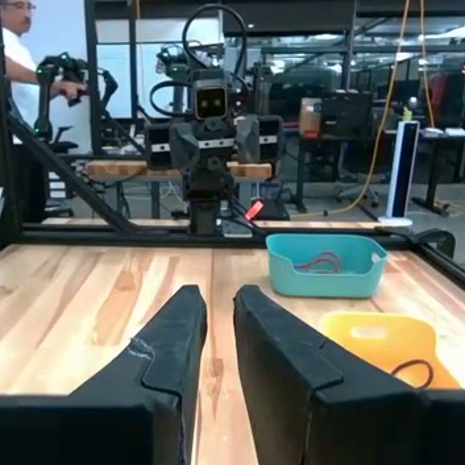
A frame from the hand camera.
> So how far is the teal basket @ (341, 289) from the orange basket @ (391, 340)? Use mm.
161 mm.
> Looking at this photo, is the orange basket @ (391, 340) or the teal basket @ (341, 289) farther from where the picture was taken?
The teal basket.
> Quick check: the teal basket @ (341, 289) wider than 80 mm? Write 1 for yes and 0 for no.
1
